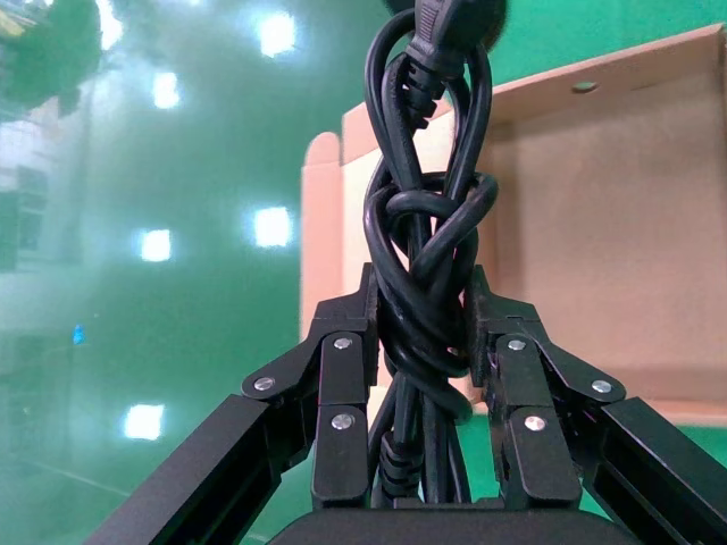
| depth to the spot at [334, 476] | 8 cm. |
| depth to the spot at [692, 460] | 8 cm. |
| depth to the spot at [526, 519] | 7 cm. |
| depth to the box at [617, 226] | 32 cm. |
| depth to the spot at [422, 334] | 14 cm. |
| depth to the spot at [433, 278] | 14 cm. |
